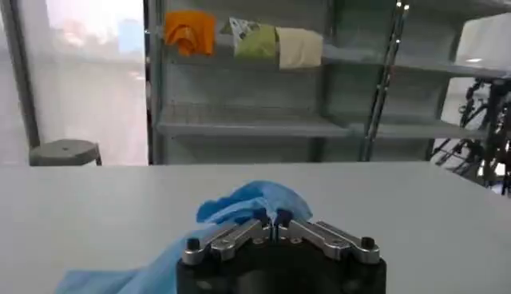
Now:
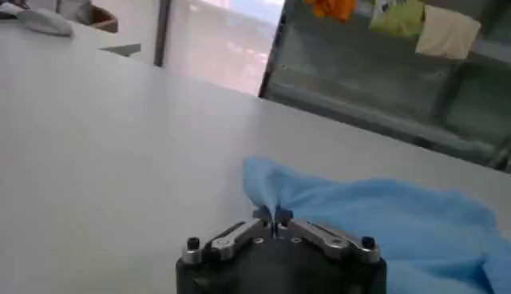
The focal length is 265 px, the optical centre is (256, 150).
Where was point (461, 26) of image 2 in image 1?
[308, 40]
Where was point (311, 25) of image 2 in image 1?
[187, 57]
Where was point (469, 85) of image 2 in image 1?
[335, 79]
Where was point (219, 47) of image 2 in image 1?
[100, 96]
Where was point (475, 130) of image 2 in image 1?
[348, 118]
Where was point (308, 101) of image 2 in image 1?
[208, 128]
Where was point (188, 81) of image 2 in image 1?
[39, 180]
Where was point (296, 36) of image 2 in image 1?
[177, 69]
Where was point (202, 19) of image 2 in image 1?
[71, 71]
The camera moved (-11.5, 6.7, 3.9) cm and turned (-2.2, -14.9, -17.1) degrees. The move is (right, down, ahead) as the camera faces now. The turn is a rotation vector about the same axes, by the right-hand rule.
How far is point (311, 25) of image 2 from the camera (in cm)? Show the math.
In image 1: (187, 57)
Lens distortion: small
Corrected for the turn = (187, 57) rotated by (2.2, 14.9, 17.1) degrees = (287, 41)
Parallax in x = 287 − 311 = -24 px
Pixels from centre = 287 − 256 = 31 px
Depth = (focal length × move right − pixels from centre × move ahead) ÷ parallax = (265 × (-11.5) − 31 × 3.9) ÷ (-24) = (-3047.5 − 120.9) ÷ (-24) = -3168.4 ÷ (-24) = 132.0 cm
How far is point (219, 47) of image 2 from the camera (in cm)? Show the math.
In image 1: (100, 96)
Lens distortion: small
Corrected for the turn = (100, 96) rotated by (2.2, 14.9, 17.1) degrees = (201, 61)
Parallax in x = 201 − 219 = -18 px
Pixels from centre = 201 − 256 = -55 px
Depth = (focal length × move right − pixels from centre × move ahead) ÷ parallax = (265 × (-11.5) − (-55) × 3.9) ÷ (-18) = (-3047.5 − (-214.5)) ÷ (-18) = -2833 ÷ (-18) = 157.4 cm
